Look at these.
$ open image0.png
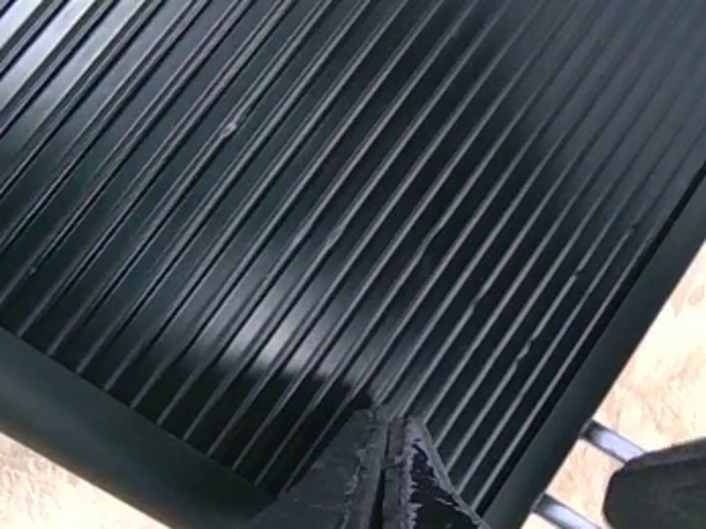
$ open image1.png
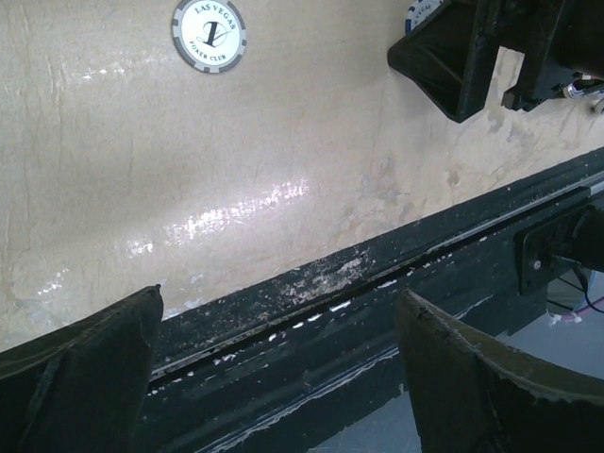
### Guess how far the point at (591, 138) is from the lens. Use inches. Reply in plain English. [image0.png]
Approximately 6.5 inches.

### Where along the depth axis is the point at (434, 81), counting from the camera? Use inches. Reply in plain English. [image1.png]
Depth: 9.8 inches.

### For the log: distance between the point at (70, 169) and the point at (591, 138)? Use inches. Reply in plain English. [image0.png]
The distance is about 3.7 inches.

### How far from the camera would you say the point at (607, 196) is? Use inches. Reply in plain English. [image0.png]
The camera is 6.7 inches from the point at (607, 196).

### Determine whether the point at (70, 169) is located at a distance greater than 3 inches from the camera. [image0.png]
yes

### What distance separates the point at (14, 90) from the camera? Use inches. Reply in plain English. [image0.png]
It's 5.0 inches away.

